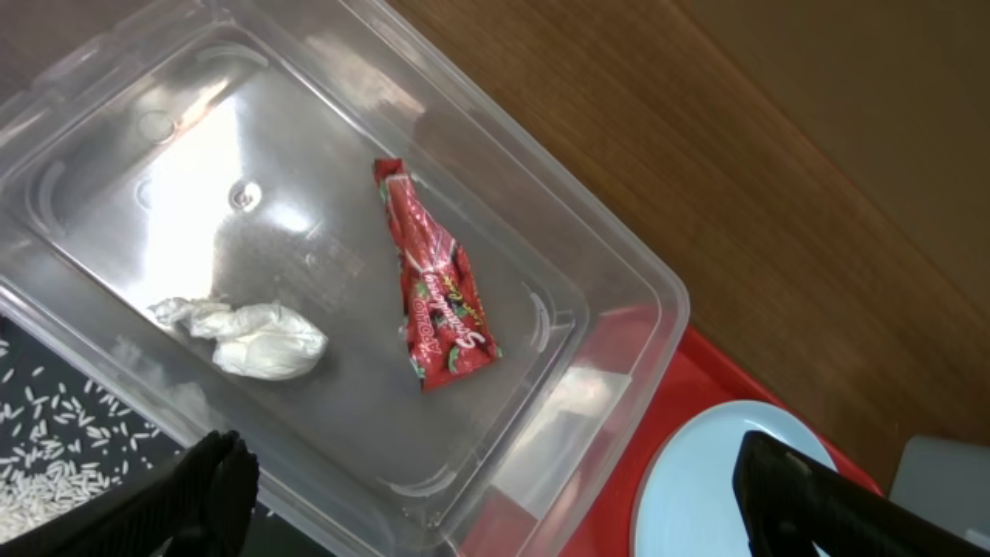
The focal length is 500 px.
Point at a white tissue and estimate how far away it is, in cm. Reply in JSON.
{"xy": [269, 342], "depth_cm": 24.7}
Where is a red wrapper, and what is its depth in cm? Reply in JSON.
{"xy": [449, 338], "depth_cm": 29.6}
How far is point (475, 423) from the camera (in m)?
0.305
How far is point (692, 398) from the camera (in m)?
0.357
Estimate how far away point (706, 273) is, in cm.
38.6
